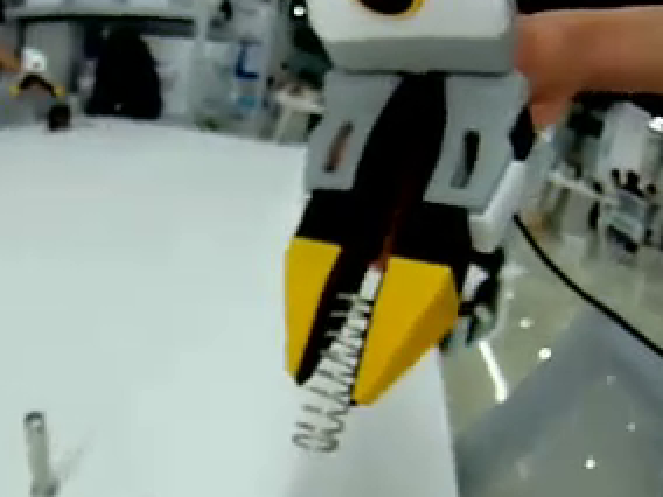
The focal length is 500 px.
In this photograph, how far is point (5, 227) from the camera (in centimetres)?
54.9

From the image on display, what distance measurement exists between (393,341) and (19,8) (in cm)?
282.7

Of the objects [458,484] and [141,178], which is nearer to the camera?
[458,484]

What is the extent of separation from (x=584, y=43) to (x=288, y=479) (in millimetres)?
311

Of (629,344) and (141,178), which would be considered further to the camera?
(141,178)

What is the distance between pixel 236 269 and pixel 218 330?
0.150 meters

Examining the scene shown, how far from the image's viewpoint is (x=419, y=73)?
0.190m

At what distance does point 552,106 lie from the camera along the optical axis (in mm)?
242

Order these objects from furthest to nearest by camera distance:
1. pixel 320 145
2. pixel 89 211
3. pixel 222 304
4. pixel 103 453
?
pixel 89 211, pixel 222 304, pixel 103 453, pixel 320 145

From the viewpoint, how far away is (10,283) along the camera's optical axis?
0.424 meters

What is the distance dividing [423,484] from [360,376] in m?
0.216

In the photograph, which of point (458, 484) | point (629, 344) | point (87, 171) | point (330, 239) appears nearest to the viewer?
point (330, 239)

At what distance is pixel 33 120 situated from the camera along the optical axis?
4.582ft

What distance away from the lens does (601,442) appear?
28.1 cm

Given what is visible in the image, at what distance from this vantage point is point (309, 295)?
0.534 ft

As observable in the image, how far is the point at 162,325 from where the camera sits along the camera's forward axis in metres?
0.425

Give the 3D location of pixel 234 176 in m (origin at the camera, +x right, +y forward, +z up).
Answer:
(-0.206, 1.064, 0.160)

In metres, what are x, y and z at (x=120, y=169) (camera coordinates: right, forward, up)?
(-0.421, 0.941, 0.172)

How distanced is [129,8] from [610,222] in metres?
5.134

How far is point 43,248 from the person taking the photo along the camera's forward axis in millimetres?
517

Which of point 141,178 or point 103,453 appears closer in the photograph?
point 103,453

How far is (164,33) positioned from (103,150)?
5.603ft

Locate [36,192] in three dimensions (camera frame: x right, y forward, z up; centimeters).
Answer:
(-47.6, 71.0, 10.7)
